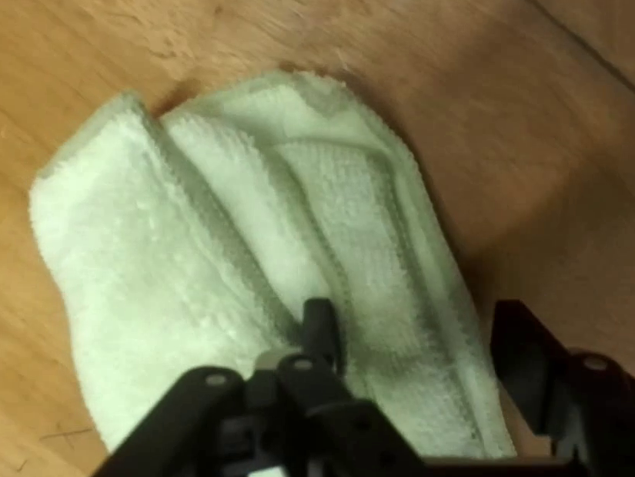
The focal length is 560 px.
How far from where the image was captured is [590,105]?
159 millimetres

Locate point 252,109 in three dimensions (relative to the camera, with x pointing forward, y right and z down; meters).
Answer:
(0.168, -0.019, -0.038)

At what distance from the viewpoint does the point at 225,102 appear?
0.560 ft

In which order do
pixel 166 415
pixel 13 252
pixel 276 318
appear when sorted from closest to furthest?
pixel 166 415 → pixel 276 318 → pixel 13 252

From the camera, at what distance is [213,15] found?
6.71 inches

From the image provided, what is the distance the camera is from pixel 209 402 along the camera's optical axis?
4.21 inches

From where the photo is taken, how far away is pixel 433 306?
0.166 meters

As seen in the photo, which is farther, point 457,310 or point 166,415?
point 457,310

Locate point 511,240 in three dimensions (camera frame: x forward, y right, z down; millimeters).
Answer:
(173, 59, 1)

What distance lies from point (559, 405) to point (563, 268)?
58 mm

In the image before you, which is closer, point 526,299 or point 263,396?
point 263,396

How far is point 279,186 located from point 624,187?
0.099 metres

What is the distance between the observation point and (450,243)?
17.6cm

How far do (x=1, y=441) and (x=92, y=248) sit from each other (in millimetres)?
120

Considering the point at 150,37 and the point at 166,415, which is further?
the point at 150,37

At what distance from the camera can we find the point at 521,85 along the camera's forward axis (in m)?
0.161

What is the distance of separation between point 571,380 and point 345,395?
1.92 inches

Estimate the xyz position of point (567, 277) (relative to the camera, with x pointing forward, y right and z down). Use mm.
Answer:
(173, 77, 12)

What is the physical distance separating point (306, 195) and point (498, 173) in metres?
0.057

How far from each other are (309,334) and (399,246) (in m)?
0.038

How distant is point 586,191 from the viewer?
166 millimetres

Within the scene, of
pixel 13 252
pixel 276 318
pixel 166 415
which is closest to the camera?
pixel 166 415

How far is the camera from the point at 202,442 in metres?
0.100
